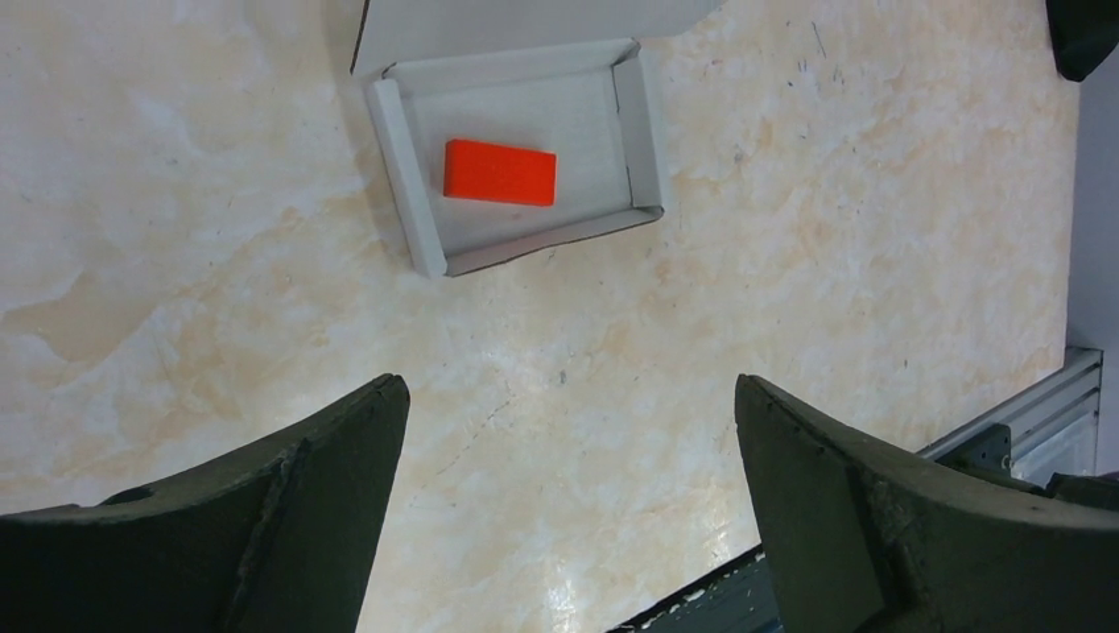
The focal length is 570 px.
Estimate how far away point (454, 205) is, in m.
0.262
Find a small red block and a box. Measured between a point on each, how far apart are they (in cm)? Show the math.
Small red block: pixel (495, 172), depth ≈ 25.4 cm
Box: pixel (525, 73), depth ≈ 26.5 cm
Gap in the image plane ≈ 5.1 cm
Depth gap = 26.5 - 25.4 = 1.1 cm
Distance = √(gap in the image plane² + depth gap²) = √(5.1² + 1.1²) = 5.2 cm
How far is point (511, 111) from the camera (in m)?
0.269
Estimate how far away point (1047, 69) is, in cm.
50.6
